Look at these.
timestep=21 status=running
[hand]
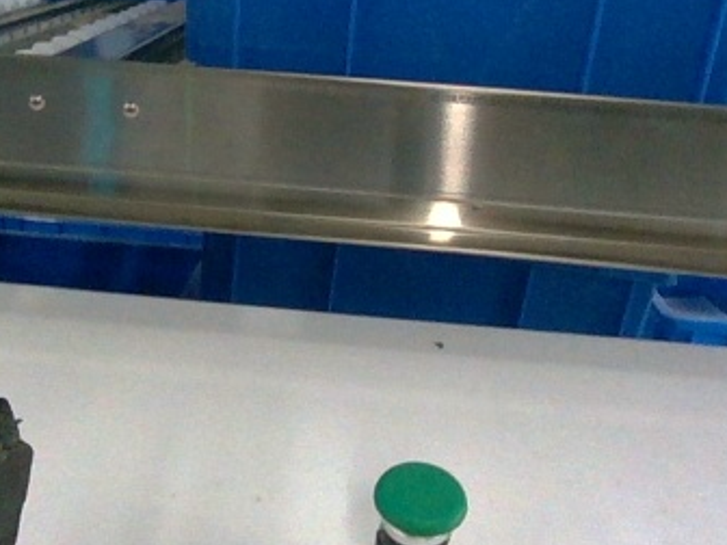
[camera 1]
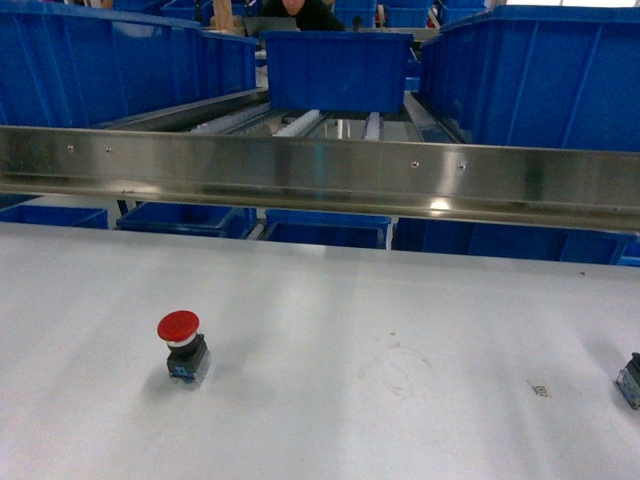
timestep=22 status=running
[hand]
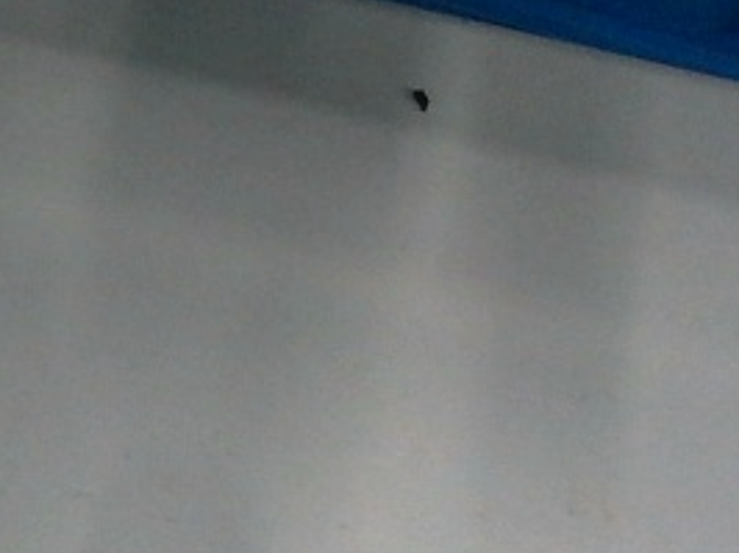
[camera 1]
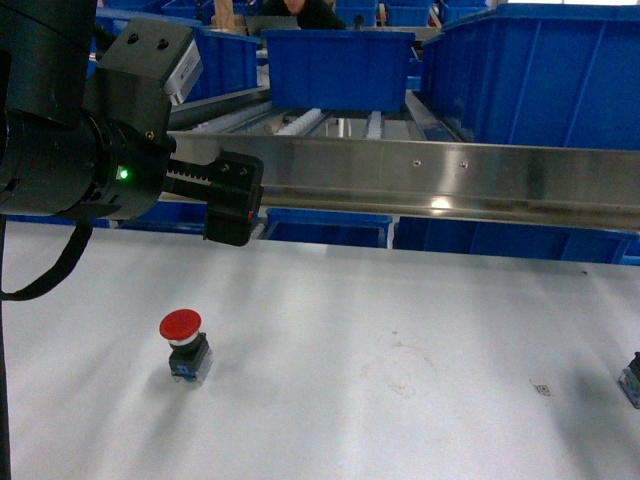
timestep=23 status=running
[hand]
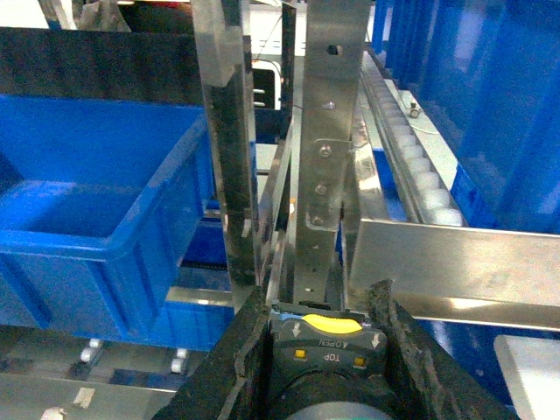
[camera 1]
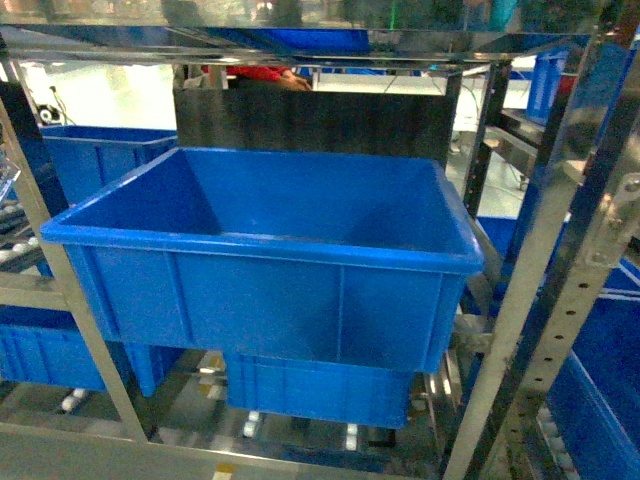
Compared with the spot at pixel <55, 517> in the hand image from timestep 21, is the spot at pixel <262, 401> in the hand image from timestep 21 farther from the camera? yes
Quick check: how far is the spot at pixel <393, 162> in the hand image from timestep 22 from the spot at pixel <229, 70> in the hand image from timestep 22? around 46mm
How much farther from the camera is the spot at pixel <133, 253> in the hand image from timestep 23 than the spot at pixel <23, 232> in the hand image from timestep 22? 90mm
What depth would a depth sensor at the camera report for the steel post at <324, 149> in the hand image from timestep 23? around 339mm
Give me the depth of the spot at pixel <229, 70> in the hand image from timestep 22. around 275mm
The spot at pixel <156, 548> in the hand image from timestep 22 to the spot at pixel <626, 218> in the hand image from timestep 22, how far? around 137mm
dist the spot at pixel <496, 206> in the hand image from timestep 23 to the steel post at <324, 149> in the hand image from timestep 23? around 155mm
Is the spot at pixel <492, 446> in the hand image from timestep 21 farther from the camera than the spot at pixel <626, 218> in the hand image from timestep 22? yes
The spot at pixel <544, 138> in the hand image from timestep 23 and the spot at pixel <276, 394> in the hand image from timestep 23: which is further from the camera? the spot at pixel <544, 138> in the hand image from timestep 23
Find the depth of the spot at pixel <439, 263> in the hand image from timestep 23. around 247mm
